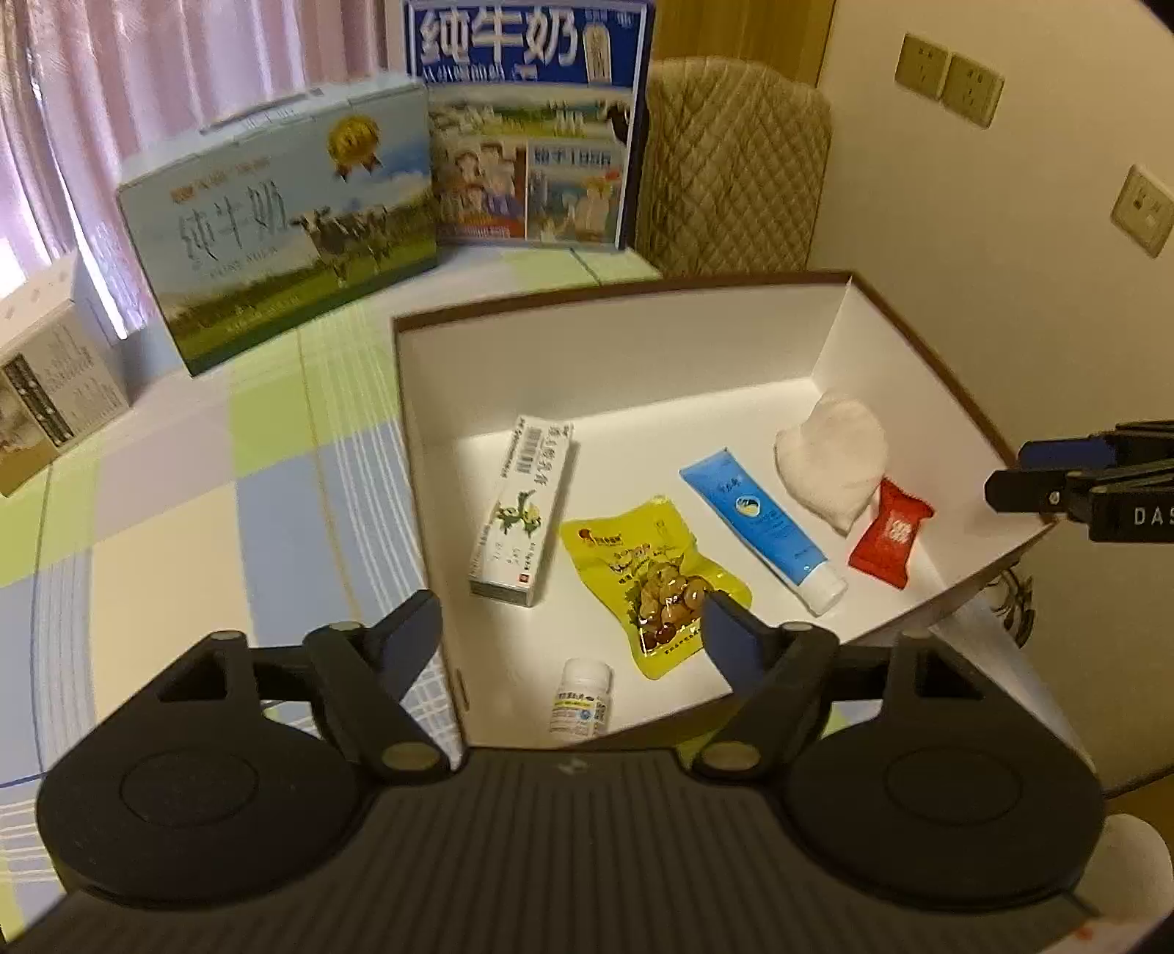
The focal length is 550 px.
**Sweeping a sheet leftward across the whole view, which ends up covered last: the blue tube or the small white pill bottle at pixel x=582, y=696?**
the small white pill bottle

**Scanning the photo from left to right, which object comes up first: the small white pill bottle at pixel x=582, y=696 or the blue tube?**
the small white pill bottle

**If you crop this photo a little at a time from the top edge, which of the blue tube or the small white pill bottle at pixel x=582, y=696 gets cut off first?**
the blue tube

